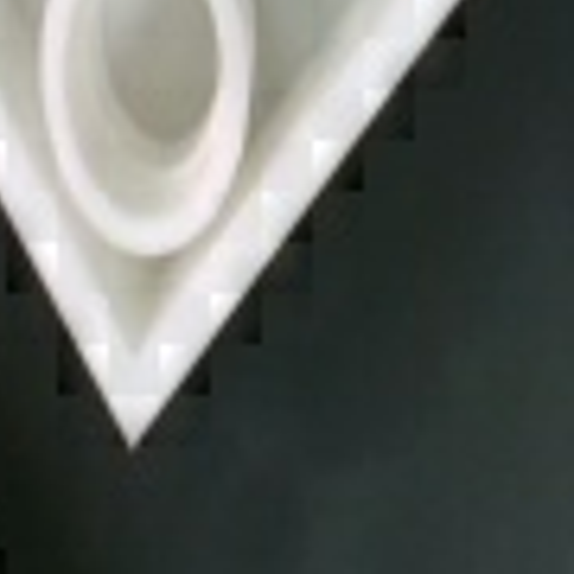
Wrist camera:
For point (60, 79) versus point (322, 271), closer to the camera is point (60, 79).
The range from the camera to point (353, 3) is 18.2 cm.
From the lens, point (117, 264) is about 17.2 cm away.
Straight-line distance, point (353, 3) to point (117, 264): 5.0 cm.
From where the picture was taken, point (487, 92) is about 18.9 cm away.
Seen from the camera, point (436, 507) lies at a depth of 20.3 cm.
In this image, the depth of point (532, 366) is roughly 19.8 cm.
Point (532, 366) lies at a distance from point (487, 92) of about 3.3 cm.
